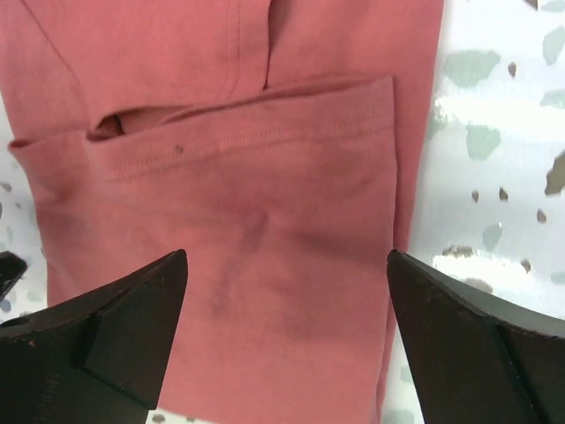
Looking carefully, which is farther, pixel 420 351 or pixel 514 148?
pixel 514 148

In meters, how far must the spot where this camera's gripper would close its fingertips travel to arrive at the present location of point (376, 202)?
0.055

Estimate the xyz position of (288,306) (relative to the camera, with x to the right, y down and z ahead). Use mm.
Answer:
(-1, 54, 212)

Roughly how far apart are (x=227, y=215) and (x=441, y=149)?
117 millimetres

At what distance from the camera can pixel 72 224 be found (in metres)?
0.232

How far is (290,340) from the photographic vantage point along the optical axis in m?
0.218

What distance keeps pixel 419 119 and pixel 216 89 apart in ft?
0.342

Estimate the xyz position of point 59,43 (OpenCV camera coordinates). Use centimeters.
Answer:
(-13.6, -10.2, 20.2)

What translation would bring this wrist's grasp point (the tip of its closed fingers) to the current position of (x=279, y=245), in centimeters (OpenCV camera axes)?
(-0.4, -0.2, 5.1)

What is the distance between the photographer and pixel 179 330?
23.0 centimetres

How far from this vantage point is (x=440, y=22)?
14.8 centimetres

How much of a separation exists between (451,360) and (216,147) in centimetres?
14.4

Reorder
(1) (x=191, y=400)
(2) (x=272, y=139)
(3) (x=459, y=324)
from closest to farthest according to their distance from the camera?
(3) (x=459, y=324)
(2) (x=272, y=139)
(1) (x=191, y=400)

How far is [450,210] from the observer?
0.170 meters

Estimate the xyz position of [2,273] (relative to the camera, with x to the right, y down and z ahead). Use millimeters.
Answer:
(-137, 27, 163)

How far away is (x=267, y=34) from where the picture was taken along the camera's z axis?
0.167 m

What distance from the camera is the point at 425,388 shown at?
10.9 cm

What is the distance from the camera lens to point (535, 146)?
15.2 cm

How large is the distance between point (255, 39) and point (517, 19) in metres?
0.115

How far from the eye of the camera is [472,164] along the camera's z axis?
0.161 metres

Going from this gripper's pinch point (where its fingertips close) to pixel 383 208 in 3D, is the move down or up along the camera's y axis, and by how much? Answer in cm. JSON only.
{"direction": "up", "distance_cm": 2.2}

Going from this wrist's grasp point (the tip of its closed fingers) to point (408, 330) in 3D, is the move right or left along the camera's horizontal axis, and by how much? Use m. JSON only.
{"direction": "right", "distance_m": 0.044}

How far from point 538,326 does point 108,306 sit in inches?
3.79

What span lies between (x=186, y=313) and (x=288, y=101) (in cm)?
14.7

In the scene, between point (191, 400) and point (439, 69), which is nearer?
point (439, 69)

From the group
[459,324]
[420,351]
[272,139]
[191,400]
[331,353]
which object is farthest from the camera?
[191,400]

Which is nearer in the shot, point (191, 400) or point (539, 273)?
point (539, 273)
